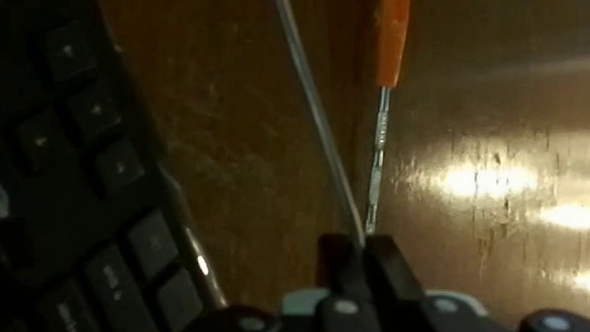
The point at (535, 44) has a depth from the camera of 0.477 meters.
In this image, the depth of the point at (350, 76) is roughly 0.326 meters.
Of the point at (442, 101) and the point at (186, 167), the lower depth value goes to the point at (186, 167).
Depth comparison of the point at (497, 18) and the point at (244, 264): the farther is the point at (497, 18).
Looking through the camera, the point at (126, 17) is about 0.232 meters away.
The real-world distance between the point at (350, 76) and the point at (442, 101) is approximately 0.085 meters.
